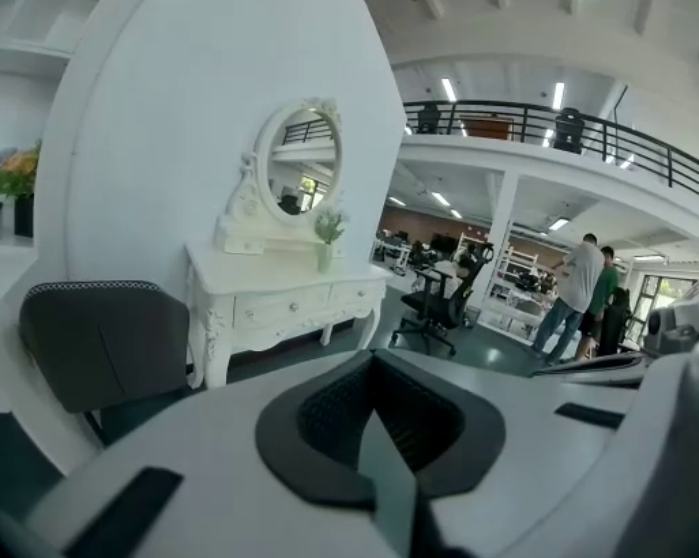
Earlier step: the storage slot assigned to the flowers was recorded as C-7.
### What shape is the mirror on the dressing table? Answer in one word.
Oval

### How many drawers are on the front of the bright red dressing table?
The dressing table is white, not bright red.

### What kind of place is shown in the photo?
It is a large indoor space that looks like an open office or workshop with an upper balcony.

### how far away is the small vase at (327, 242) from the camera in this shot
approx. 838 mm

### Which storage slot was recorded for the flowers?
The storage slot recorded for the flowers was C-7.

